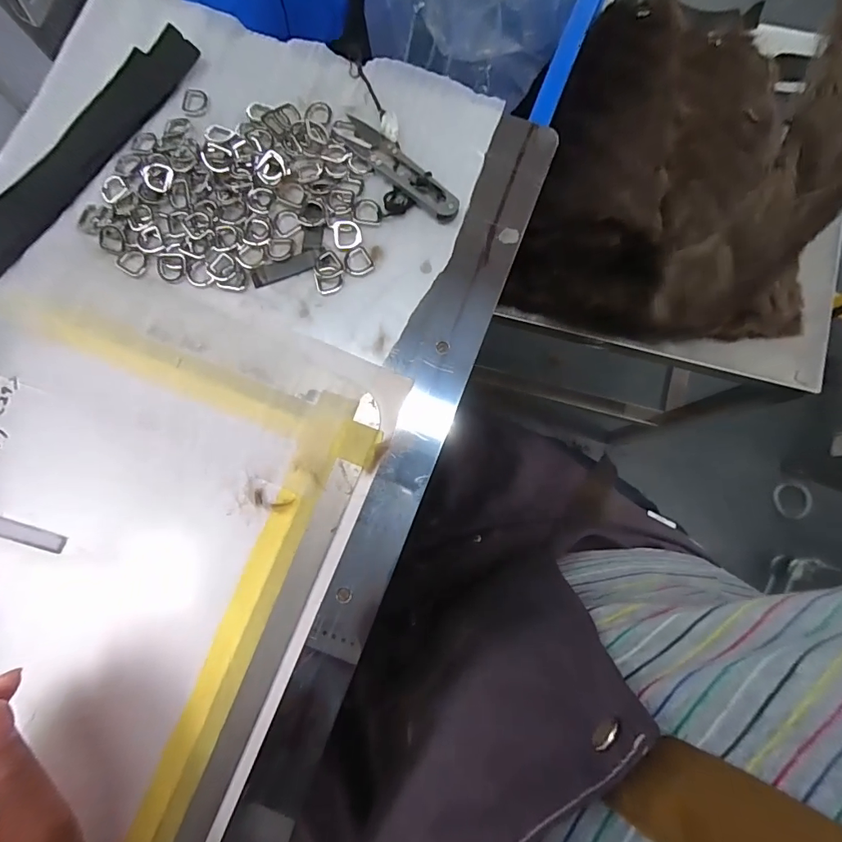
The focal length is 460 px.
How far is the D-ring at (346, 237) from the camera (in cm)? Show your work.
Opposite edges: (333, 235), (362, 236)
Actual span ≈ 1.9 cm
Apparent span = √((362 − 333)² + (236 − 235)²) = 29 px
Depth = focal length × actual span ÷ apparent span = 460 × 1.9 ÷ 29 = 30.1 cm
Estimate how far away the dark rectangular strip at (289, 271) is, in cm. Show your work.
Opposite edges: (252, 280), (318, 257)
Actual span ≈ 4.6 cm
Apparent span = √((318 − 252)² + (280 − 257)²) = 70 px
Depth = focal length × actual span ÷ apparent span = 460 × 4.6 ÷ 70 = 30.2 cm
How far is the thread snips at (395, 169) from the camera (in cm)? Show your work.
Opposite edges: (339, 120), (454, 219)
Actual span ≈ 10.0 cm
Apparent span = √((454 − 339)² + (219 − 120)²) = 152 px
Depth = focal length × actual span ÷ apparent span = 460 × 10.0 ÷ 152 = 30.3 cm
